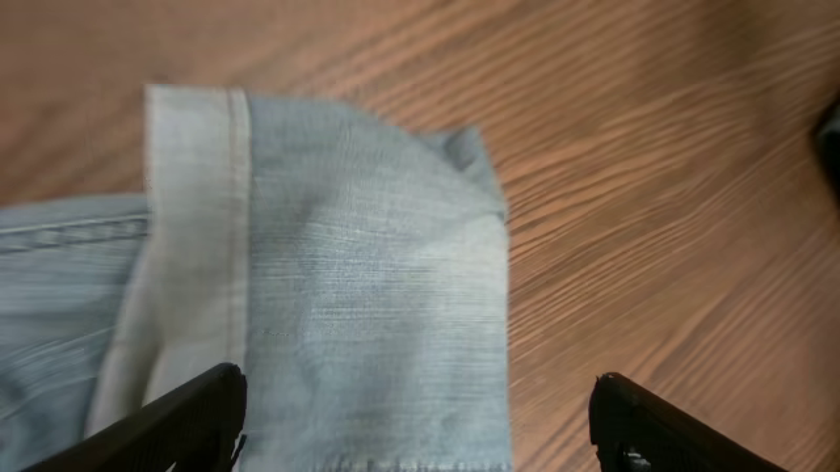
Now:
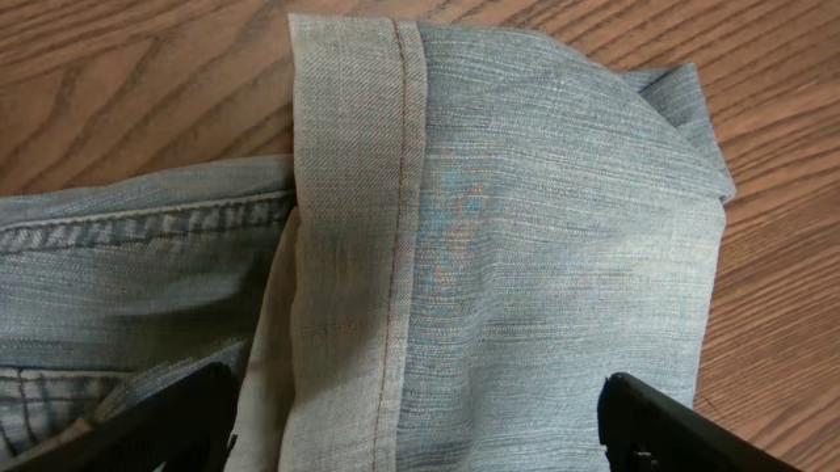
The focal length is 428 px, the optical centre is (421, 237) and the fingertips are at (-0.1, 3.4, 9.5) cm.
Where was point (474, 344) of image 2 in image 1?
[306, 321]
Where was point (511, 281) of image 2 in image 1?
[333, 273]
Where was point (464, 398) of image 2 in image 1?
[301, 367]
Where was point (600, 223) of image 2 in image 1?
[396, 228]
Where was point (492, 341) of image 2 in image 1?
[321, 320]
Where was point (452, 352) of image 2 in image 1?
[287, 326]
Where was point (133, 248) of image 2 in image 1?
[18, 255]
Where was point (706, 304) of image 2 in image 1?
[503, 295]
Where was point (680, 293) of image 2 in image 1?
[479, 286]
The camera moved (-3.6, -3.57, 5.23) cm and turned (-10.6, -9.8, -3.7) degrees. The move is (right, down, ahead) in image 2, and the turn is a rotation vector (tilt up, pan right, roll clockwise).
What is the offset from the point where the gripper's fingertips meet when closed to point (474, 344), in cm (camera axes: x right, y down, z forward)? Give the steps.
Match in image 1: (306, 321)
Lens distortion: small
Corrected for the turn = (306, 321) rotated by (10.6, 9.8, 3.7) degrees = (381, 234)
Shift in y = 234 - 344 = -110 px
Pixels from centre = 234 - 237 = -3 px
Depth = (focal length * move down - pixels from centre * move ahead) / shift = (428 * (-3.57) - (-3) * 5.23) / (-110) = (-1527.96 - (-15.69)) / (-110) = -1512.27 / (-110) = 13.7 cm
Right of the camera = (x - centre x) * depth / focal length = (474 - 421) * 13.7 / 428 = 1.7 cm
Down from the camera = (y - centre y) * depth / focal length = (344 - 237) * 13.7 / 428 = 3.4 cm
From the fingertips = (right, down, depth) - fingertips = (1.7, 3.4, 13.7) - (-0.1, 3.4, 9.5) = (1.8, 0.0, 4.2) cm
If I closed now, would that point be between the fingertips? no
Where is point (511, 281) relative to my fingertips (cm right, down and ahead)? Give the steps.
Match in image 1: (333, 273)
Lens distortion: small
Corrected for the turn = (333, 273) rotated by (10.6, 9.8, 3.7) degrees = (408, 190)
Shift in x = 408 - 511 = -103 px
Pixels from centre = 408 - 421 = -13 px
Depth = (focal length * move right - pixels from centre * move ahead) / shift = (428 * (-3.6) - (-13) * 5.23) / (-103) = (-1540.8 - (-67.99)) / (-103) = -1472.81 / (-103) = 14.3 cm
Right of the camera = (x - centre x) * depth / focal length = (511 - 421) * 14.3 / 428 = 3.0 cm
Down from the camera = (y - centre y) * depth / focal length = (281 - 237) * 14.3 / 428 = 1.5 cm
From the fingertips = (right, down, depth) - fingertips = (3.0, 1.5, 14.3) - (-0.1, 3.4, 9.5) = (3.1, -1.9, 4.8) cm
If I closed now, would that point be between the fingertips? no
